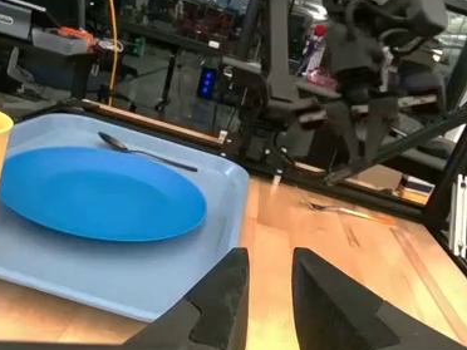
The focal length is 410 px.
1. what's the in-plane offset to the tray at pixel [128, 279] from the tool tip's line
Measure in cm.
left 11 cm and down 15 cm
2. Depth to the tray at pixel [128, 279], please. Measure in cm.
39 cm
